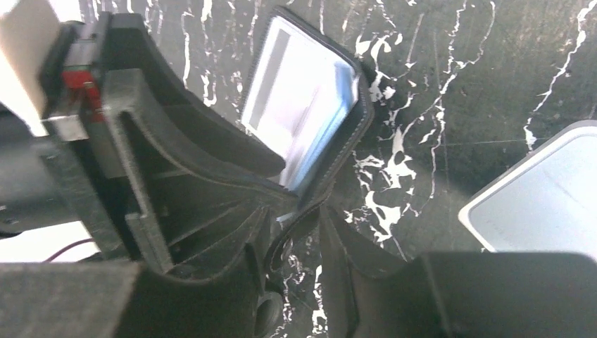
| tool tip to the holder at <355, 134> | 5.8 cm |
